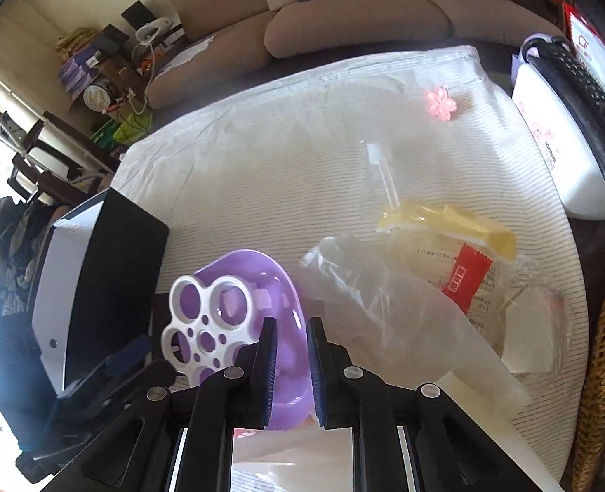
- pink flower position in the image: (441, 100)
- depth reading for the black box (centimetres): 22
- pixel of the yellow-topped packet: (448, 239)
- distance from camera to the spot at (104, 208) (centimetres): 23
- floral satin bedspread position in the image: no floral satin bedspread in this image
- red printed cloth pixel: no red printed cloth visible
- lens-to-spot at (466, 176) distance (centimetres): 22
